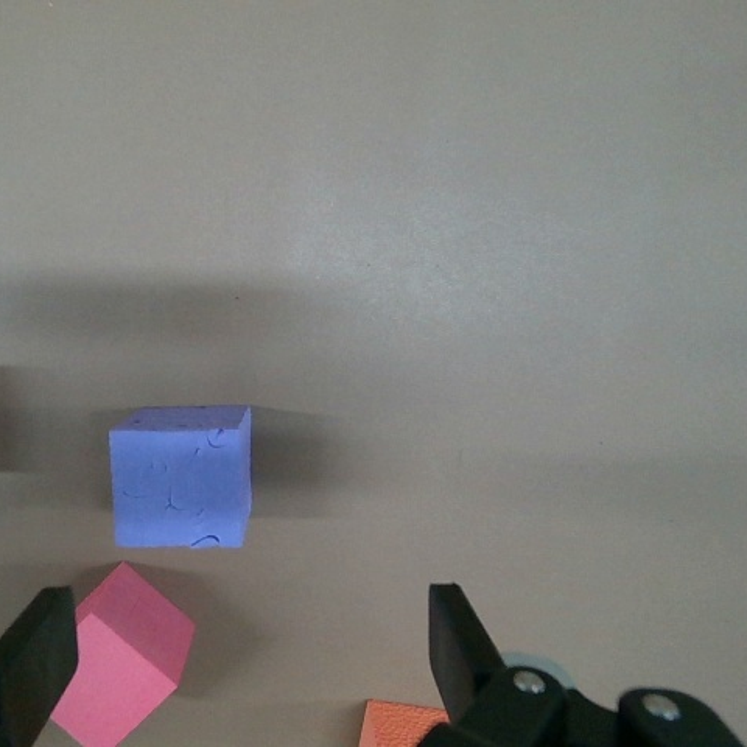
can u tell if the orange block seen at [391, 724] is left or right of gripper right
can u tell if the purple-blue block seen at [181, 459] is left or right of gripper left
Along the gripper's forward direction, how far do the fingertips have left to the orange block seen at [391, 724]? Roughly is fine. about 17 centimetres
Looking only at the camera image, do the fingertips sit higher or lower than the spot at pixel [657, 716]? higher
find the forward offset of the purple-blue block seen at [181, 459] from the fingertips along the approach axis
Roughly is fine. about 12 centimetres
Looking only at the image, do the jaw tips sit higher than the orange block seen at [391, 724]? yes
